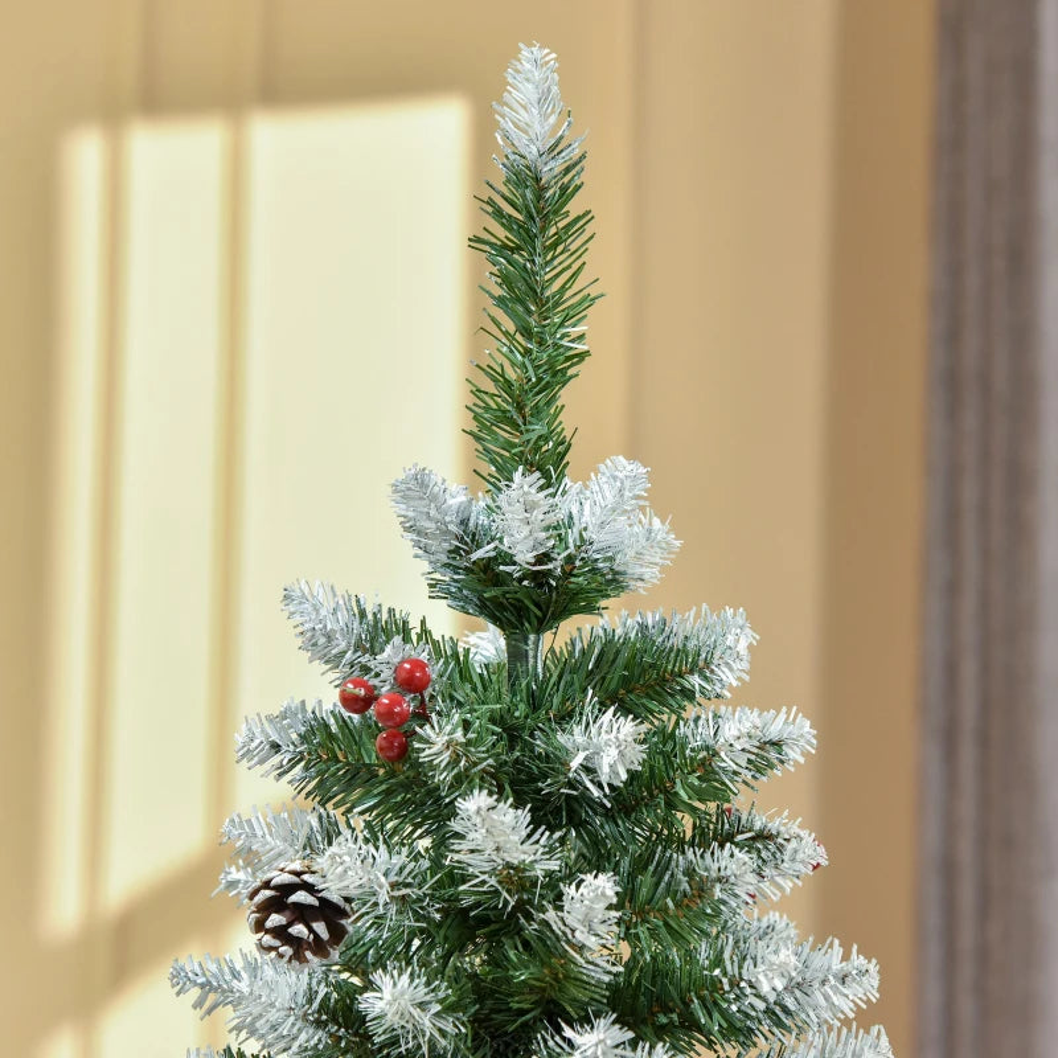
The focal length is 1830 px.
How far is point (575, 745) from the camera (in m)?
0.806
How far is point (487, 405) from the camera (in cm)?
87.7
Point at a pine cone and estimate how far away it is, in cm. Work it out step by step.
Position in the image: (296, 917)
Edges: (254, 886), (337, 947)
Size in the image = √((337 - 254)² + (947 - 886)²) = 103 px
Physical size ≈ 4.6 cm
Distance from the camera = focal length × physical size / size in the image = 1830 × 4.6 / 103 = 81.7 cm
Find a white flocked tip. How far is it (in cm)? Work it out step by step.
Position in the image: (533, 111)
Edges: (529, 46), (541, 175)
Size in the image = √((541 - 529)² + (175 - 46)²) = 130 px
Physical size ≈ 6.0 cm
Distance from the camera = focal length × physical size / size in the image = 1830 × 6.0 / 130 = 84.5 cm
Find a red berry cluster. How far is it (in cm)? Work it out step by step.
Position in the image: (389, 705)
Edges: (376, 751), (406, 657)
Size in the image = √((406 - 376)² + (751 - 657)²) = 99 px
Physical size ≈ 4.4 cm
Distance from the camera = focal length × physical size / size in the image = 1830 × 4.4 / 99 = 81.3 cm
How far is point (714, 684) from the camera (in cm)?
86.9
